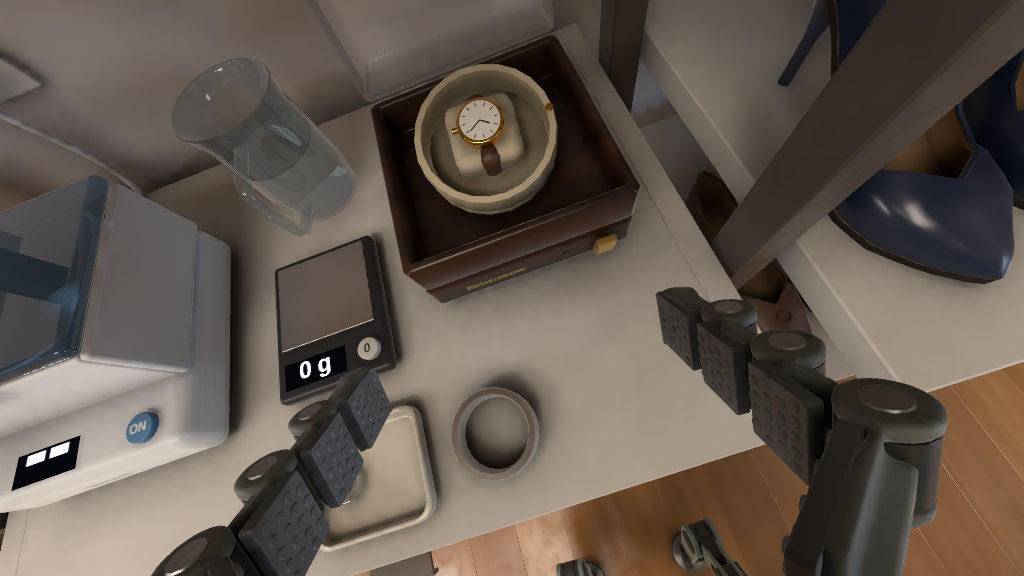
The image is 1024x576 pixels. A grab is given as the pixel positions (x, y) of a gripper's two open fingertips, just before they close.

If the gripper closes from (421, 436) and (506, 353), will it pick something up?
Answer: No

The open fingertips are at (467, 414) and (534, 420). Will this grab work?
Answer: No

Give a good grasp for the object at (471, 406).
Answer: [[493, 375], [505, 495]]

